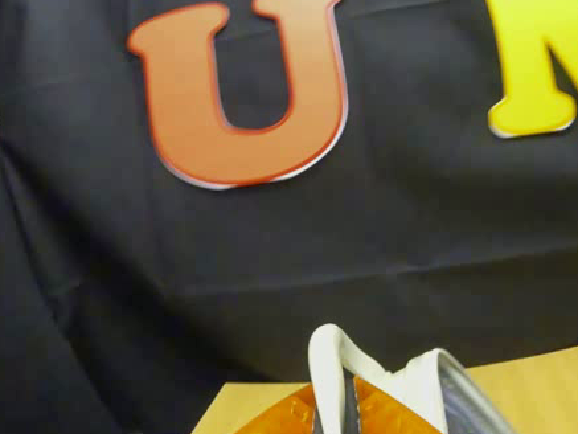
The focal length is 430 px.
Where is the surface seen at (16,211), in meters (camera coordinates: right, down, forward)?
(-0.409, -0.006, 0.532)

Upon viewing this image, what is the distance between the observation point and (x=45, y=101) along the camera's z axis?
52.3 cm

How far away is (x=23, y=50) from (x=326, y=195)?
1.749 ft

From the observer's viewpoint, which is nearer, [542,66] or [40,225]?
[542,66]

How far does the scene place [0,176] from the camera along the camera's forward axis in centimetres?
52.1

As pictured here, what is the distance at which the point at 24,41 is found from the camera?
508 millimetres

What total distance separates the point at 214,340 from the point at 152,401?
18.8cm

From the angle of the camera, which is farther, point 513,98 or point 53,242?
point 53,242

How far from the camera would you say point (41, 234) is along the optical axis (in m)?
0.544

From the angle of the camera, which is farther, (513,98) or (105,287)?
(105,287)

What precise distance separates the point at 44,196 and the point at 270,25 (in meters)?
0.413

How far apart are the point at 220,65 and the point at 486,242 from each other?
40.4cm

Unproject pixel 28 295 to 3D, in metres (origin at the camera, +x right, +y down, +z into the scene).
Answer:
(-0.379, 0.129, 0.513)

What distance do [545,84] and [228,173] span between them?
1.297 ft

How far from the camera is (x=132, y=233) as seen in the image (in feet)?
1.750

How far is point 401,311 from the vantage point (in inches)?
18.92

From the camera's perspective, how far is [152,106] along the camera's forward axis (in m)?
0.520

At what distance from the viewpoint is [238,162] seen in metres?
0.500

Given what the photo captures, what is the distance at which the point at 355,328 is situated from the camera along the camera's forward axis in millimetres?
499

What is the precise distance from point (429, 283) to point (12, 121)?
644mm

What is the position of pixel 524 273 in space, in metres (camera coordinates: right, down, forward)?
(0.273, 0.078, 0.433)
